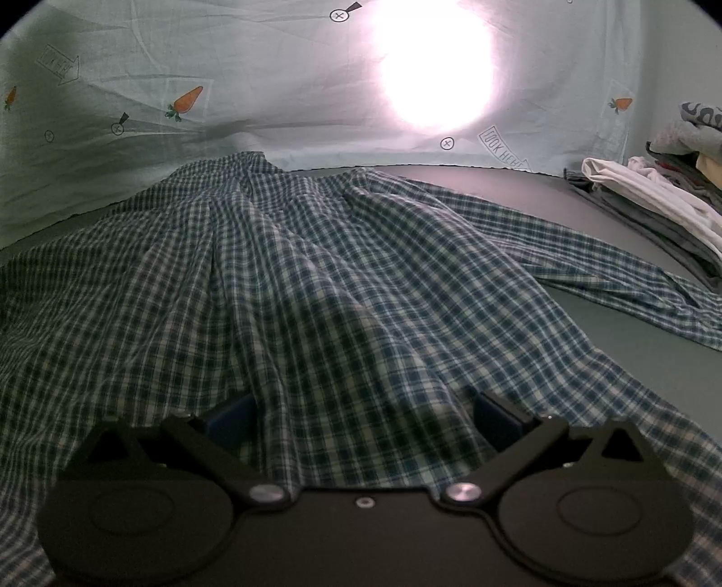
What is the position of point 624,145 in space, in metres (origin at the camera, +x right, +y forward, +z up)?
(0.647, 0.575, 0.420)

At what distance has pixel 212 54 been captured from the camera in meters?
0.356

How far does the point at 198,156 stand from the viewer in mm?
451

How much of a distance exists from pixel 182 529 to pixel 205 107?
0.556m

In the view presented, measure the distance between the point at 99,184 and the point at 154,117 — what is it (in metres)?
0.156

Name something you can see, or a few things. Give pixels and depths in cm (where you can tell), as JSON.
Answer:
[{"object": "checked shirt", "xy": [315, 289]}, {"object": "carrot-printed sheet", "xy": [189, 104], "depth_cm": 39.5}]

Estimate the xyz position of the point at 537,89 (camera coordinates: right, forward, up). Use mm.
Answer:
(329, 480, 433)

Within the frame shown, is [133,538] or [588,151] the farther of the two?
[588,151]

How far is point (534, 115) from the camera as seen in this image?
515 millimetres

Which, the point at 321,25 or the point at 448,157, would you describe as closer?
the point at 321,25

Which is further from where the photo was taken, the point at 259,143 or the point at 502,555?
the point at 259,143

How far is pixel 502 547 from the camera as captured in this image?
0.041m

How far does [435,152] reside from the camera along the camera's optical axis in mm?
539

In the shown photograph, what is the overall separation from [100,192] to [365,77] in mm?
496

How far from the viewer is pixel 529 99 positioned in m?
0.493

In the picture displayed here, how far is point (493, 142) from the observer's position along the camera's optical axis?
54.2 cm

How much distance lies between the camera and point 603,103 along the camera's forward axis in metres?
0.505

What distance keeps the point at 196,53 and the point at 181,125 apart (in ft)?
0.406
